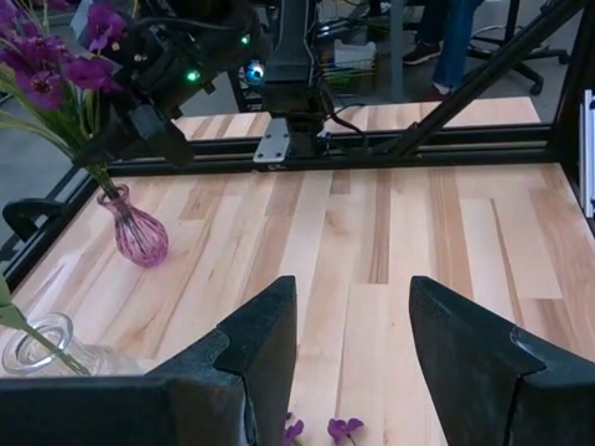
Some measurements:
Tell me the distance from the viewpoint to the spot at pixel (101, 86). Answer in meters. 0.34 meters
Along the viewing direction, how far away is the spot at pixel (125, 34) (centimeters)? 32 centimeters
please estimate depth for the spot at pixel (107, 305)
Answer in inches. 20 inches
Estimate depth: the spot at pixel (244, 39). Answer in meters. 0.37 meters
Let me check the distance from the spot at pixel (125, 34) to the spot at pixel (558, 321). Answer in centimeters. 46 centimeters
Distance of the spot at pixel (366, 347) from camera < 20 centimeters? no
